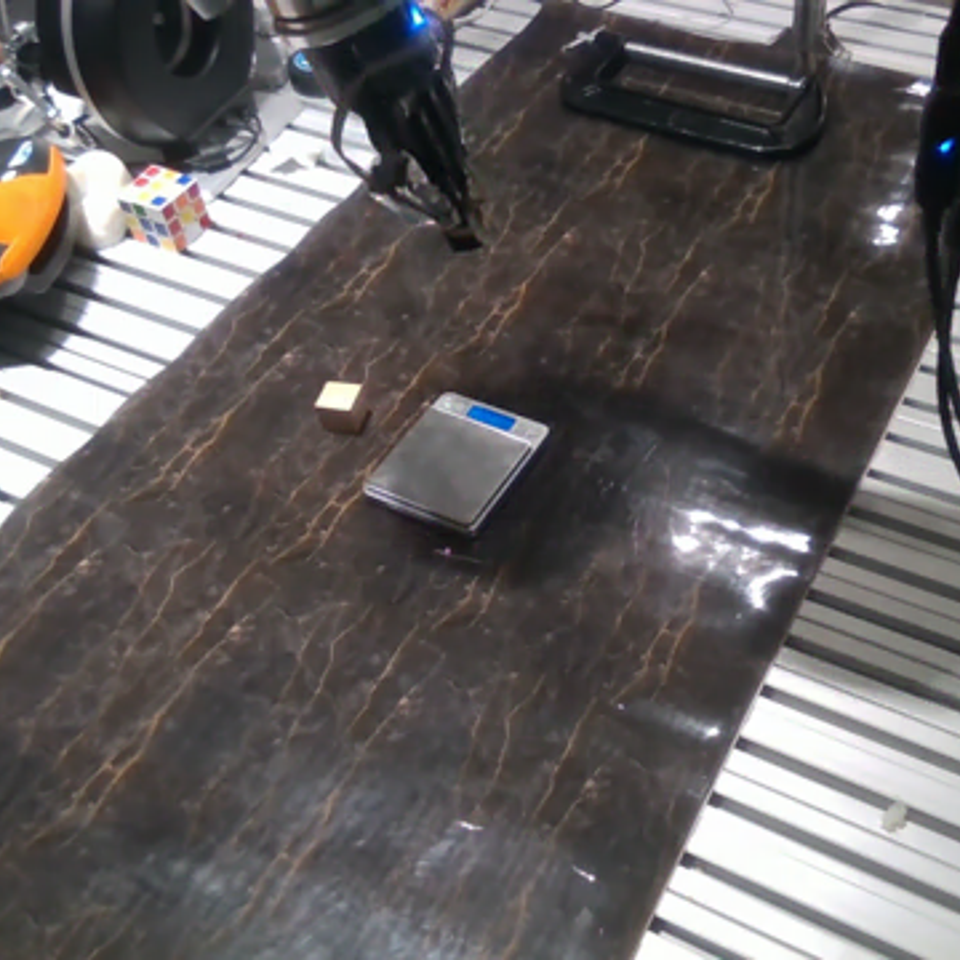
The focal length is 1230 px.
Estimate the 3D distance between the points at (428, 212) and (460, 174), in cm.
4.5
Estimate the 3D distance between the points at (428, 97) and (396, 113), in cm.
3.8
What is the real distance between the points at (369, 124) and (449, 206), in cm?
8.6
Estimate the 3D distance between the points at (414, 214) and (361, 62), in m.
0.110
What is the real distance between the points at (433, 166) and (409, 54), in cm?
7.8
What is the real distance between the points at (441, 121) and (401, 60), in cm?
7.2
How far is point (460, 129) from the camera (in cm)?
82.9
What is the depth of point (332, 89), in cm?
73.7
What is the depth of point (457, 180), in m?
0.826
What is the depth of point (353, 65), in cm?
71.9
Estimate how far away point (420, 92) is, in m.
0.783
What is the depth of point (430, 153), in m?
0.779
